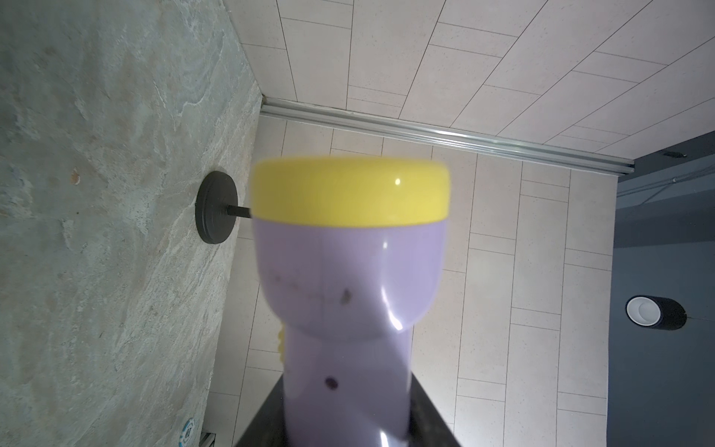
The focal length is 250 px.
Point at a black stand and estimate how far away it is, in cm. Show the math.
Location: (214, 207)
Endpoints: (202, 181), (230, 233)
Size in the image = sqrt((230 - 202)^2 + (233 - 181)^2) = 59 px
Physical size: about 10.1 cm
Depth = focal length * physical size / size in the image = 250 * 10.1 / 59 = 42.8 cm
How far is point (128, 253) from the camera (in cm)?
25.9
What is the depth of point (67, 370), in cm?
21.2
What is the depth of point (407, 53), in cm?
43.7
